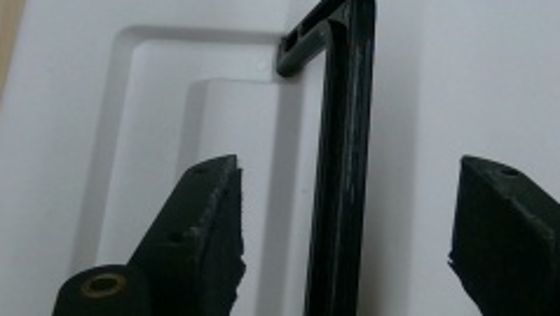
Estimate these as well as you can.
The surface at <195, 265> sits 0.07 m from the camera.
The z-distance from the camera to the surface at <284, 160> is 0.16 m.
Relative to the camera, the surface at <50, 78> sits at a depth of 0.17 m.
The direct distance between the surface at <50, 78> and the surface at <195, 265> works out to 0.12 m.
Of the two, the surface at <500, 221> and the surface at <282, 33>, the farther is the surface at <282, 33>.
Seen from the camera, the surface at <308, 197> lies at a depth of 0.15 m.
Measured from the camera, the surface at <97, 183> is 0.16 m away.
